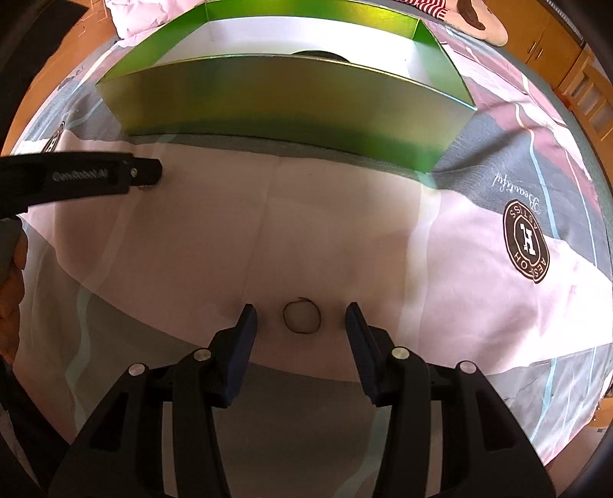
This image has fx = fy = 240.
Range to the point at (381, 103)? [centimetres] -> About 11.0 centimetres
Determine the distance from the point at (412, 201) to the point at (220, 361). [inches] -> About 5.5 inches
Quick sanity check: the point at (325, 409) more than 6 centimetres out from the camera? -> Yes
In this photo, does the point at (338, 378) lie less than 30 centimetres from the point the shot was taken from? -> Yes
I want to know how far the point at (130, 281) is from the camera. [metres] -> About 0.126 metres
